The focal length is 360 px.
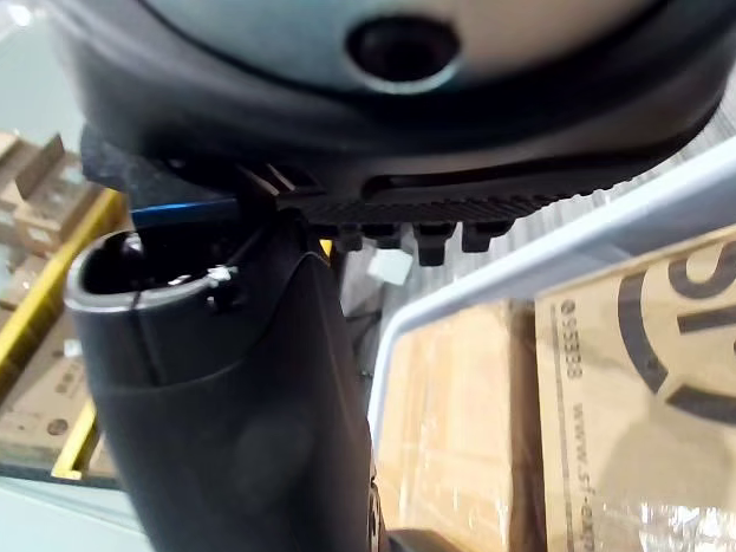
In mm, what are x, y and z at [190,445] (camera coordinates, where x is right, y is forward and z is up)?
(-25, 51, -24)

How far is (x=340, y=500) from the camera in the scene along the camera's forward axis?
0.072 meters

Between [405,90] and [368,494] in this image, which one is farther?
[368,494]

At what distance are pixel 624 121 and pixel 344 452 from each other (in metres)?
0.075

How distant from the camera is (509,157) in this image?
60mm

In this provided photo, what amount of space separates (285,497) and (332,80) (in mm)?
67

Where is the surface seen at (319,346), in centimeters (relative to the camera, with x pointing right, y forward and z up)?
(-0.9, 6.5, -1.3)

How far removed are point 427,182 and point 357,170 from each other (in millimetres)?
14

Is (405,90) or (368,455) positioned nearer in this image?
(405,90)

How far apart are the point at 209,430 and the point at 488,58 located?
65 millimetres

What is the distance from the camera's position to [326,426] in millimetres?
66

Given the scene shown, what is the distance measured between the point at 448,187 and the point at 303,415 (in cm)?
5.0

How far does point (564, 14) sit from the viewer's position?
0.045 metres

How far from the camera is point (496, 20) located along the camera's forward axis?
4.6 centimetres

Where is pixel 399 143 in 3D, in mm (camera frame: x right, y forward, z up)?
(5, 58, 21)

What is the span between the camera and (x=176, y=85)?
0.167 feet

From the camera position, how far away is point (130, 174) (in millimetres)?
61

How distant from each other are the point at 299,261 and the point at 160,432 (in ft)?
0.109

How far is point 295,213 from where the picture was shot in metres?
0.068

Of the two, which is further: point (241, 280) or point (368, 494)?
point (368, 494)

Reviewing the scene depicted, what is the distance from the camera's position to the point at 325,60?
5.1cm
